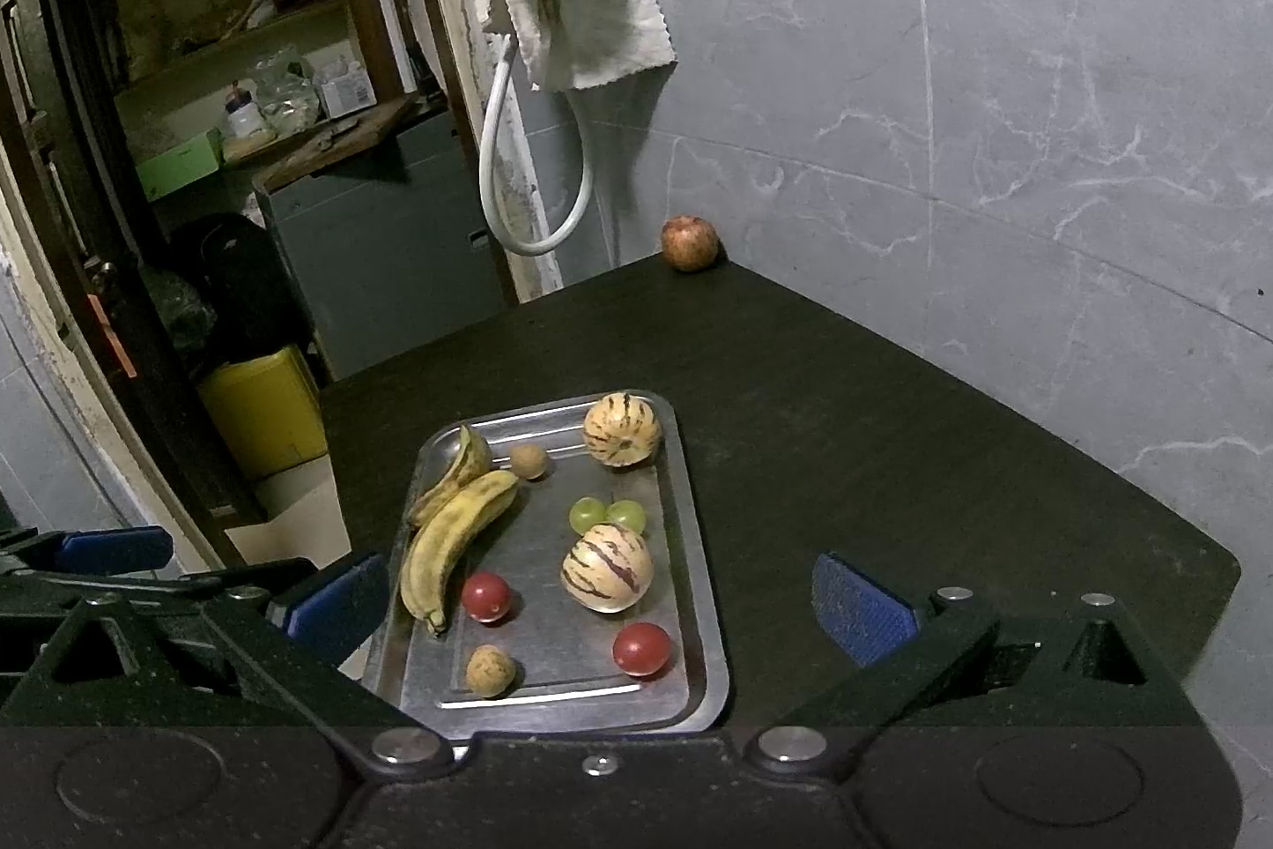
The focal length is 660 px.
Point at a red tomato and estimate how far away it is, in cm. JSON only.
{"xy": [639, 650], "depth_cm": 32.9}
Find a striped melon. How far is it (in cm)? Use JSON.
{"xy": [604, 574], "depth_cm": 35.3}
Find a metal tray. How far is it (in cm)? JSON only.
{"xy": [560, 645], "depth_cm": 36.8}
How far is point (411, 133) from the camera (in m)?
1.20
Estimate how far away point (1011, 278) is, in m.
0.41
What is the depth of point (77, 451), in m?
0.76
